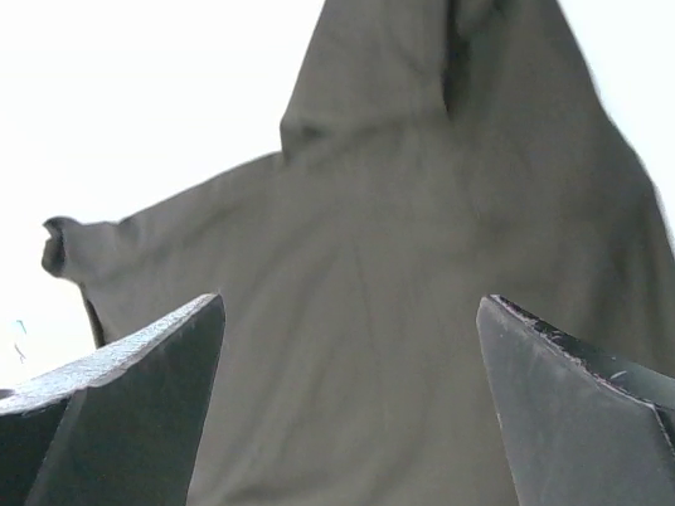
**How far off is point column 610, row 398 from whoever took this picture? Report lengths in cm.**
around 7.2cm

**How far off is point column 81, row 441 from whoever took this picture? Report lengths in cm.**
around 7.4cm

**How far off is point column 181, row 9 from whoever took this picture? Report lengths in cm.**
around 33.6cm

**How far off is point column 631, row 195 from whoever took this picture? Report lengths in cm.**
around 18.0cm

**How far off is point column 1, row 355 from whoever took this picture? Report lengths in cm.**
around 79.7cm

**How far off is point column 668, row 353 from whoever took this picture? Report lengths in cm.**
around 18.3cm

